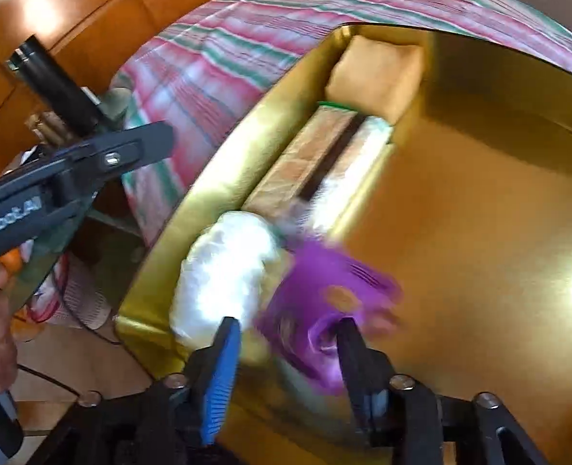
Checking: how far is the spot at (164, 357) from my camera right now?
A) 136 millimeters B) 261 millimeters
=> A)
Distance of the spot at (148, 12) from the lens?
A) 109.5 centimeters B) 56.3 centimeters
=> B)
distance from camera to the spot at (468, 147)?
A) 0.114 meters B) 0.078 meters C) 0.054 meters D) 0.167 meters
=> D)
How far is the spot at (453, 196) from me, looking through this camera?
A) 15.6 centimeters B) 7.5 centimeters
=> A)
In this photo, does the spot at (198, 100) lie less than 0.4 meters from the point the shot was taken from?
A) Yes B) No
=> A)
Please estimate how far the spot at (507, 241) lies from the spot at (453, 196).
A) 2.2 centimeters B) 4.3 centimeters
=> B)
